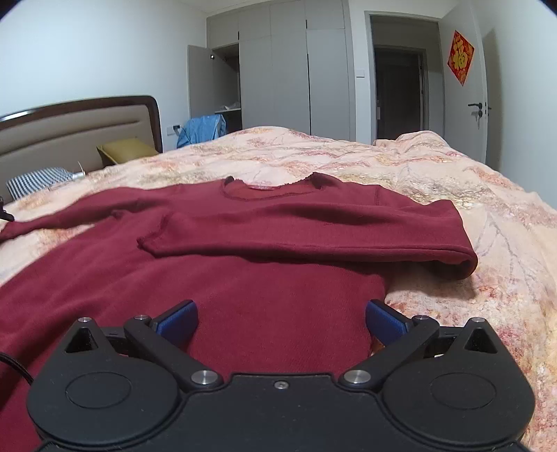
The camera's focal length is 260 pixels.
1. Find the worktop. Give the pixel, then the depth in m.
No worktop in view, so I can't say.
2. Is the point at 188,47 farther from the camera than the sweater at 243,277, or is it the other way around?
the point at 188,47
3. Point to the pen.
I don't see a pen.
4. whether the point at 459,106 is farther from the viewer than the point at 203,78
nope
5. If I'm looking through this camera, how far away is the point at 165,137?
2.30 m
6. Say whether the bed at 452,167 is located less than 0.8 m from the camera that shot this.
yep
